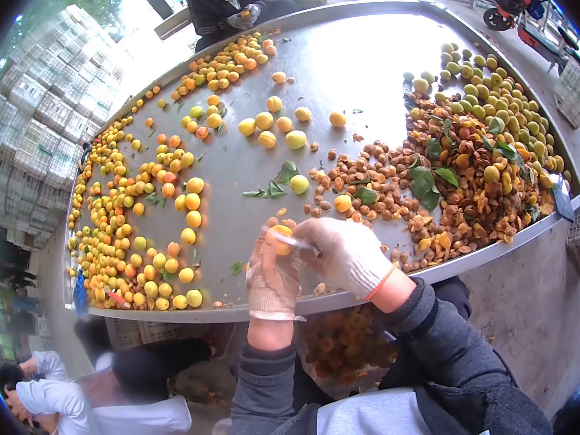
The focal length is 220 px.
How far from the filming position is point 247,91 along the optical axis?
609 mm

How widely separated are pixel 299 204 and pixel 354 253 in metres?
0.24

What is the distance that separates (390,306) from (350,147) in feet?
1.16

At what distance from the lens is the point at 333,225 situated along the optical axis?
0.27m

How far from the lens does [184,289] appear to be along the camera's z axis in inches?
18.83

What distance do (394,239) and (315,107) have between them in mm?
377

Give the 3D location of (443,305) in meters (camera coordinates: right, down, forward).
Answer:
(0.215, 0.123, 0.241)

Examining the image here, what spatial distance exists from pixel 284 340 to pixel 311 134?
43.6cm

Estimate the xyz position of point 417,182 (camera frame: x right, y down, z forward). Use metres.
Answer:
(0.251, -0.070, 0.385)

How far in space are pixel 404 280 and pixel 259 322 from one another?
0.19 metres

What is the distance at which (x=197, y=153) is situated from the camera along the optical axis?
589mm

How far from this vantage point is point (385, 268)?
0.26 metres

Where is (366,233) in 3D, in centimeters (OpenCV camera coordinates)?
(9.8, 2.0, 27.7)

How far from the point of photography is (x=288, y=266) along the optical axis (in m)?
0.32

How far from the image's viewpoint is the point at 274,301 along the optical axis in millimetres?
265

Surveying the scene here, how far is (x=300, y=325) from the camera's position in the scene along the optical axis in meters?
0.54

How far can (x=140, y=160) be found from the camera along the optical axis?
2.337 feet

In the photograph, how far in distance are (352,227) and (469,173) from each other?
0.32 m
